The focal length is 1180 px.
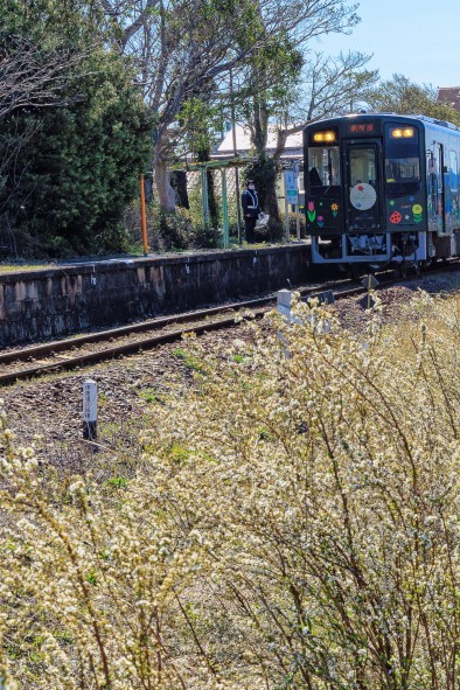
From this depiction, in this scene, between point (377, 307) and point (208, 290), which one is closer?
point (377, 307)

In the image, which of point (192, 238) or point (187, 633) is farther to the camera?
point (192, 238)

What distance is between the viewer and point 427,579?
131 inches

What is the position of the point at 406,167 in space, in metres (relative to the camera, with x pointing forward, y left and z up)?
(20.10, -3.01, 3.02)

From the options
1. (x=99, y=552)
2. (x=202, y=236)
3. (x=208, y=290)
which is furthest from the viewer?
(x=202, y=236)

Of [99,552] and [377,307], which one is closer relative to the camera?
[99,552]

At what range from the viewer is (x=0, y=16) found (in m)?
20.9

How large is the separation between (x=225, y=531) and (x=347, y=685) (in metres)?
0.60

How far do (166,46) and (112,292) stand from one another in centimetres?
1321

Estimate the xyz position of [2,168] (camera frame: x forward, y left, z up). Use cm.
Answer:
(2142, 404, 313)

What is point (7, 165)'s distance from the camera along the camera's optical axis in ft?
71.4

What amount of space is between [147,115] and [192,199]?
11.2 meters

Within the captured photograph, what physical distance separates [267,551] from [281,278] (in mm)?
18111

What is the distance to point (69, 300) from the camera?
15588 millimetres

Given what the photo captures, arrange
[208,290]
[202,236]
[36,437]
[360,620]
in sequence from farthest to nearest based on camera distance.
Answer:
[202,236] > [208,290] > [36,437] > [360,620]

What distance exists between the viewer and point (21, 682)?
3012 mm

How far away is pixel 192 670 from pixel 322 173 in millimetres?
17579

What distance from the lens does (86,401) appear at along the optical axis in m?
9.25

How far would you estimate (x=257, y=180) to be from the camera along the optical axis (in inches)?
1248

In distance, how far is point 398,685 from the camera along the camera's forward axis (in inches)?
133

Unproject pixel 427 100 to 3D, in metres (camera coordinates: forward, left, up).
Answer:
(45.59, -7.63, 9.40)

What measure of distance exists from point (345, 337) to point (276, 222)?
91.9 ft

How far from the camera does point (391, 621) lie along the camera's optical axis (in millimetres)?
3265
